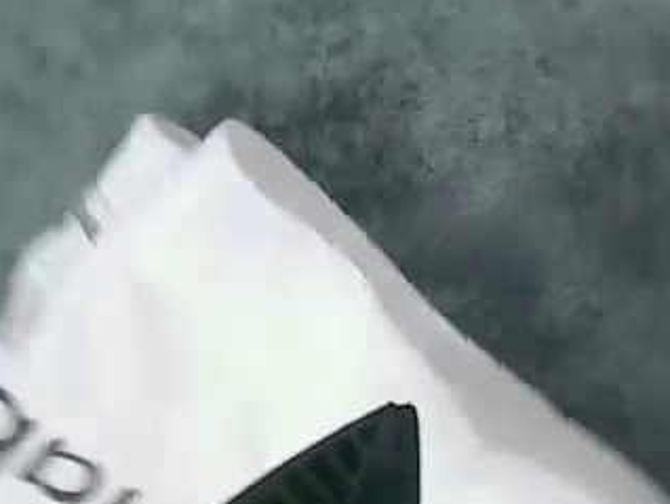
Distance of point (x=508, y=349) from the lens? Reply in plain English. Somewhere near 19.6 cm.
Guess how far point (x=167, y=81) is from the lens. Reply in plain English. Roughly 21.4 cm.
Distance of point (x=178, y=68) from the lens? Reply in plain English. The camera is 21.3 cm from point (x=178, y=68).
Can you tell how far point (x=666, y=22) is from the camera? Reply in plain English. Maybe 19.6 cm.
